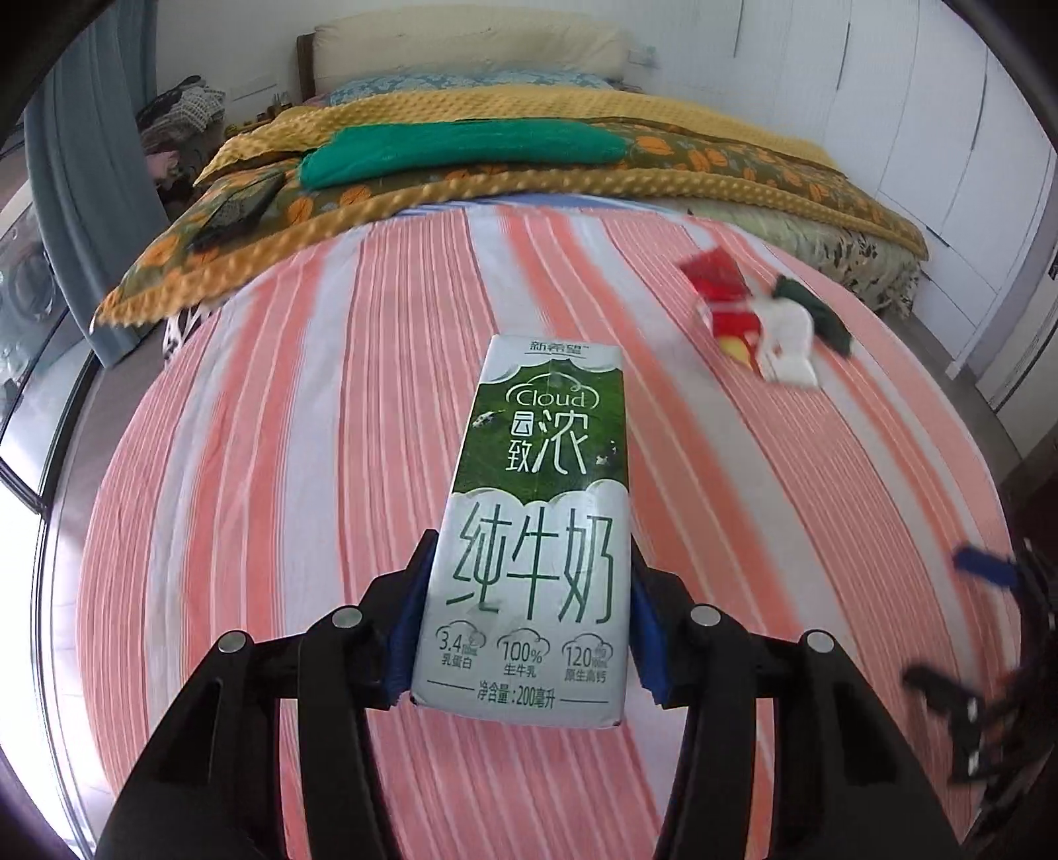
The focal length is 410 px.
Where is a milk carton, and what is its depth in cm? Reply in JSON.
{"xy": [539, 530], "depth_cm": 9.7}
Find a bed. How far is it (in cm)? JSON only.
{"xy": [705, 157], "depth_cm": 41.5}
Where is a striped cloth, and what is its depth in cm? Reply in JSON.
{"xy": [277, 424], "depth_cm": 17.1}
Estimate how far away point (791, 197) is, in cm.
47.0
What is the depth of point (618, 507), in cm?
9.9
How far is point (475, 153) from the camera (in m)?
0.315
